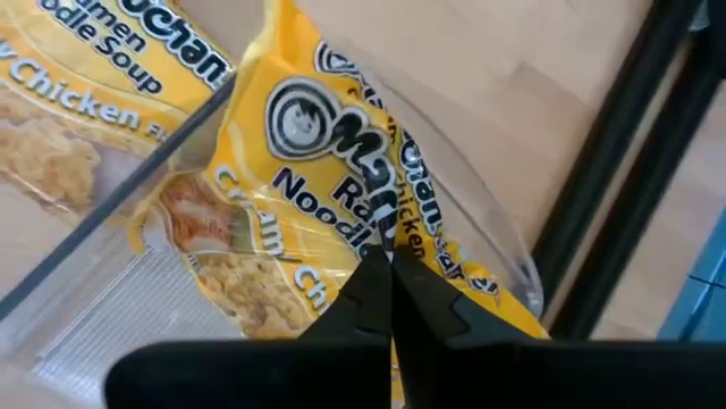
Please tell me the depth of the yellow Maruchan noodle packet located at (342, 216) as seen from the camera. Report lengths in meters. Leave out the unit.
0.118

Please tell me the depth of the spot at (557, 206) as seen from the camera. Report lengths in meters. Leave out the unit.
0.276

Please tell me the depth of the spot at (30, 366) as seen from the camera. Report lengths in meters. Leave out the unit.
0.197

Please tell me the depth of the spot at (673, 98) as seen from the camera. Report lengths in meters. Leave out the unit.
0.271

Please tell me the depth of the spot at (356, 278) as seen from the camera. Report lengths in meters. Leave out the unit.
0.081

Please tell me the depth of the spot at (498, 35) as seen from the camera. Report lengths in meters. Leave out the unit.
0.236

